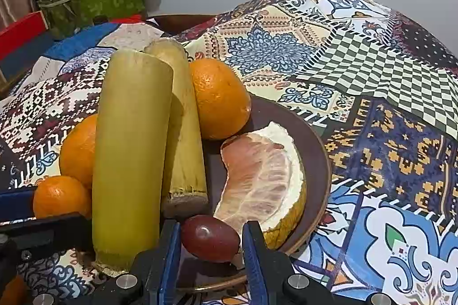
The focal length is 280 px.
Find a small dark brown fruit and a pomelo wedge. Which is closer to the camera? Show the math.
Small dark brown fruit: pixel (212, 241), depth ~ 11.3 cm
Pomelo wedge: pixel (264, 188), depth ~ 15.4 cm
Depths: 11.3 < 15.4
Answer: small dark brown fruit
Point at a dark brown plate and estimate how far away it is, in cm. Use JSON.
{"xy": [197, 275], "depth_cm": 13.3}
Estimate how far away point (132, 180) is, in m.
0.124
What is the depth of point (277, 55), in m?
0.326
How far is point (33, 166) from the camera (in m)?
0.218
